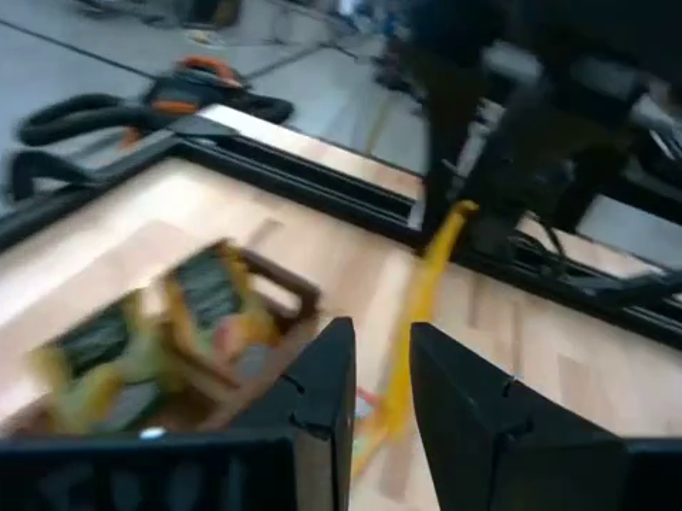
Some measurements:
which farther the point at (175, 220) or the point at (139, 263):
the point at (175, 220)
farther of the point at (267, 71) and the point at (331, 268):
the point at (267, 71)
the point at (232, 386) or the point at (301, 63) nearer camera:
the point at (232, 386)
